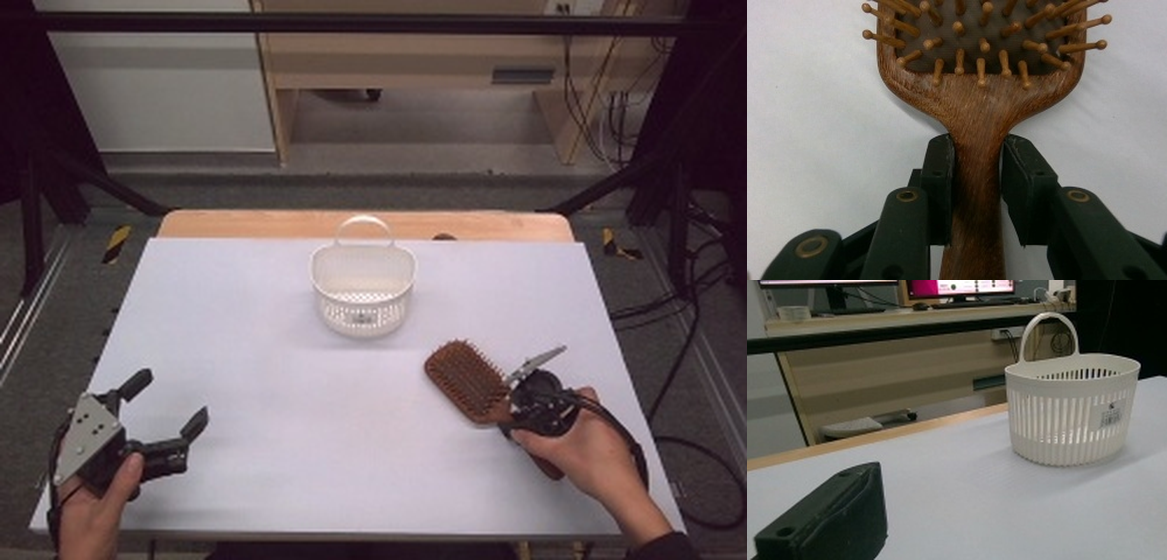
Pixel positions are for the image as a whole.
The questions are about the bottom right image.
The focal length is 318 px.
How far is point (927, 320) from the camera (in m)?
1.368
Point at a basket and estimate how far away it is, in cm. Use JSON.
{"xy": [1074, 407], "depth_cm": 32.2}
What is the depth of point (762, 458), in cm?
46.0
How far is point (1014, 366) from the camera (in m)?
0.376
